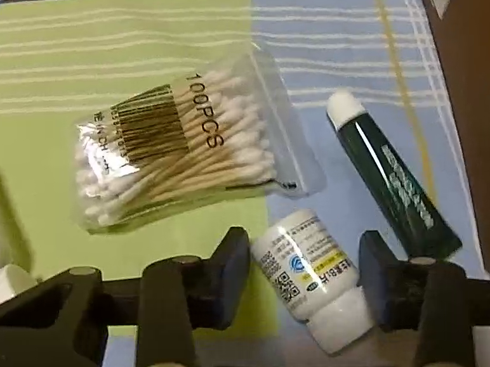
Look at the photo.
<question>How wide does the barcode at pixel column 149, row 125 measure?</question>
<answer>0.024 m</answer>
<question>Need depth of the small white pill bottle at pixel column 297, row 254 from the camera.</question>
<answer>0.149 m</answer>
<question>need distance the barcode at pixel column 149, row 125 to the small white pill bottle at pixel column 297, row 254</question>
<answer>0.072 m</answer>
<question>Is the breadth of the small white pill bottle at pixel column 297, row 254 smaller than 0.041 m?</question>
<answer>yes</answer>
